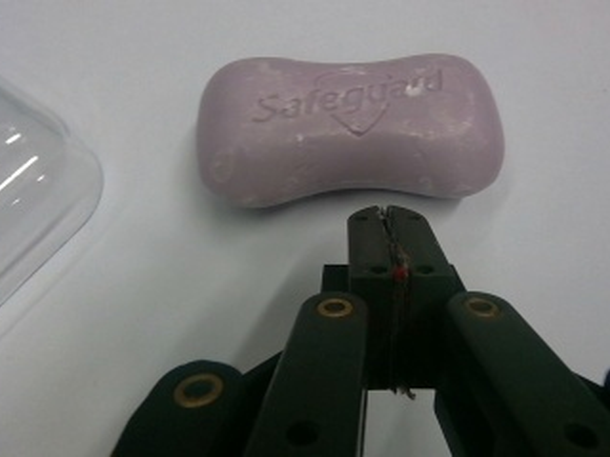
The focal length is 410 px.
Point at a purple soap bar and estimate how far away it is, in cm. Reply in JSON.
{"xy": [313, 128], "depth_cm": 11.4}
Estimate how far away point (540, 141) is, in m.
0.155
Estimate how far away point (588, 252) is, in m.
0.138
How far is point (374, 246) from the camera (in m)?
0.090
